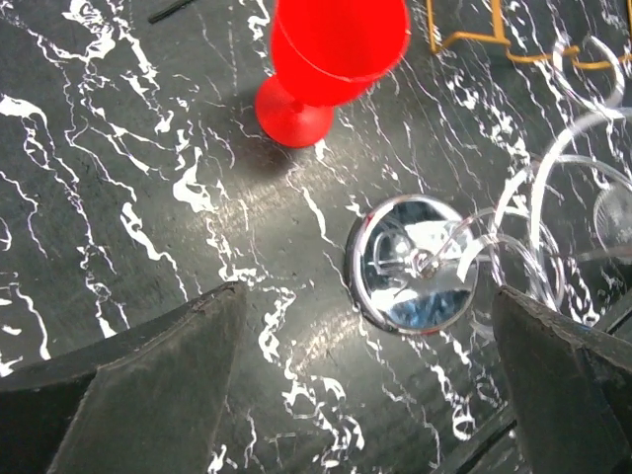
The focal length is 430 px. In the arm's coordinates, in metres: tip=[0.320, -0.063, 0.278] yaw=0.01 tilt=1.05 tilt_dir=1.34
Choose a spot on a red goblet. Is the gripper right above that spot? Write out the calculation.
Red goblet: pixel (339, 39)
Spot straight below the gripper: (262, 292)
Error right in the image ≈ 0.034 m
Error up in the image ≈ 0.189 m
Image right, in the arm's axes = (cos(yaw), sin(yaw)) = (cos(0.01), sin(0.01)) = (1.000, 0.010)
Image up, in the arm's axes = (-sin(yaw), cos(yaw)) = (-0.010, 1.000)
Move = error right × image right + error up × image up = 0.034 × (1.000, 0.010) + 0.189 × (-0.010, 1.000) = (0.032, 0.189) m
Target = tip + move = (0.320, -0.063) + (0.032, 0.189) = (0.352, 0.126) m
Length of the move = √(0.032² + 0.189²) = 0.192 m
Lined up (within 0.02 m)? 0.192 ≥ 0.02, so no
